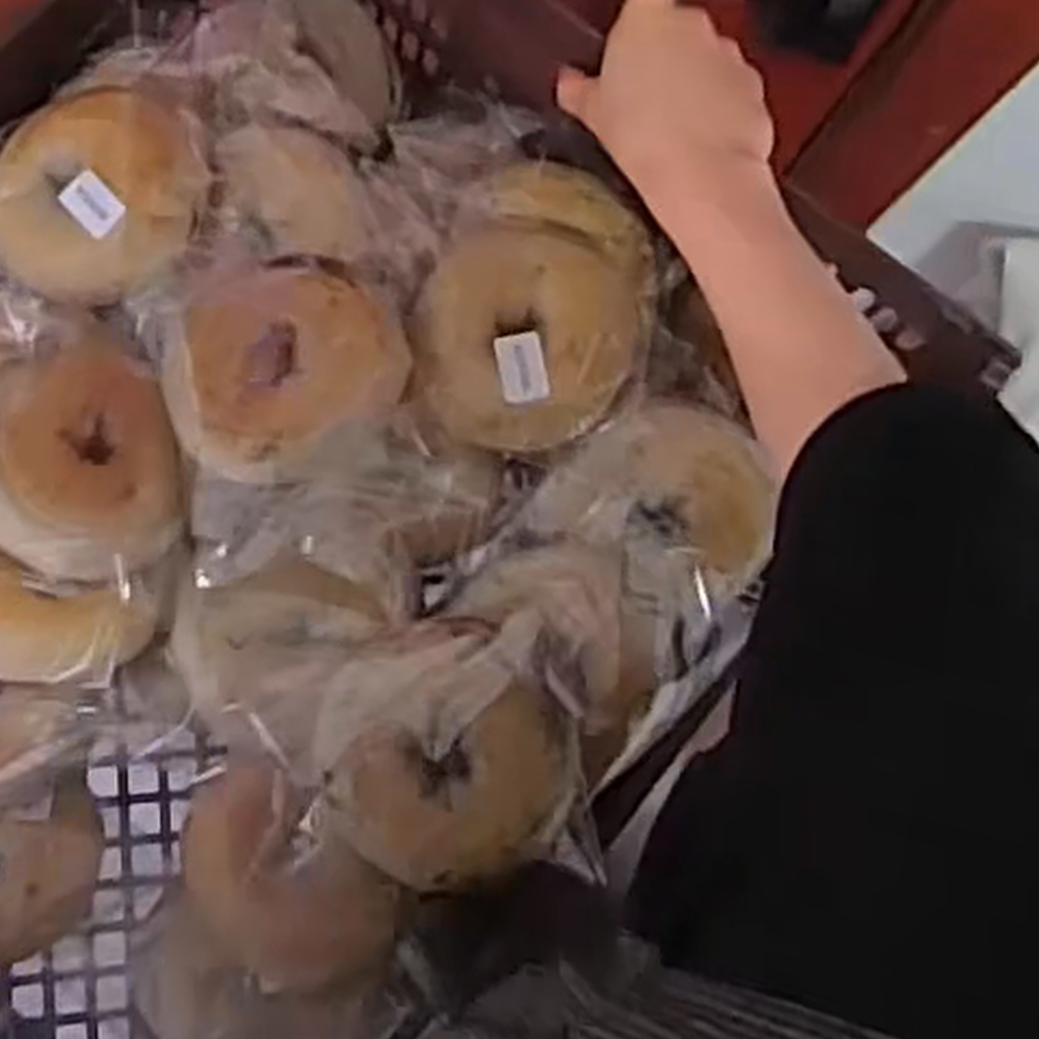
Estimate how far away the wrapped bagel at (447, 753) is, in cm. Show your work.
Edges: (445, 618), (445, 891)
Actual size: about 11.6 cm
Apparent size = 891 - 618 = 273 px
Focal length: about 1320 px
Depth = focal length * actual size / apparent size = 1320 * 11.6 / 273 = 56.1 cm
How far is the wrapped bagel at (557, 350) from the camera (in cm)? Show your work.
Edges: (412, 337), (648, 337)
Actual size: about 11.1 cm
Apparent size = 648 - 412 = 236 px
Depth = focal length * actual size / apparent size = 1320 * 11.1 / 236 = 62.1 cm
